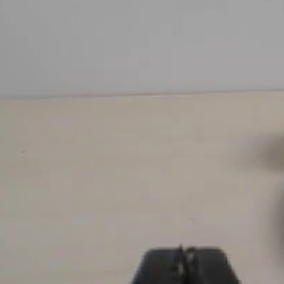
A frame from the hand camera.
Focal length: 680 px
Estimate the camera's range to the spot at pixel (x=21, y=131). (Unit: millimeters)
approx. 638 mm

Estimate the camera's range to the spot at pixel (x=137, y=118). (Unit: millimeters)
approx. 662 mm

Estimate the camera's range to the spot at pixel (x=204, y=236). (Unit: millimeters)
approx. 492 mm

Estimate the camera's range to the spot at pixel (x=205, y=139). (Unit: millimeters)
approx. 626 mm

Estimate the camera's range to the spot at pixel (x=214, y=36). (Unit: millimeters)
approx. 677 mm

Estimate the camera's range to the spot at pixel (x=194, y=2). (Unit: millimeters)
approx. 652 mm

